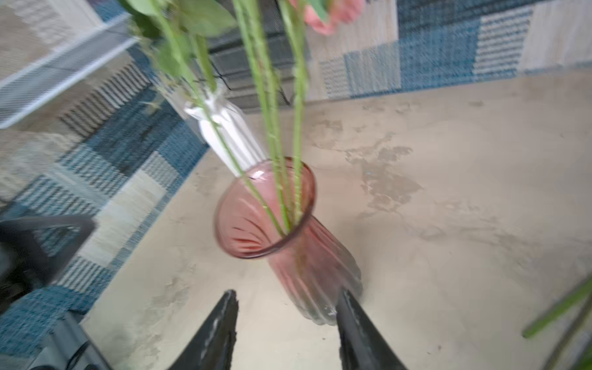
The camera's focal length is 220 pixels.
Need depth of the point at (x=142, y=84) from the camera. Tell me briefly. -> Roughly 0.640 meters from the viewpoint.
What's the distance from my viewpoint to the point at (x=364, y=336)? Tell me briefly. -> Around 0.070 meters.
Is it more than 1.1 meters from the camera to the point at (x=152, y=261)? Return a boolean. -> False
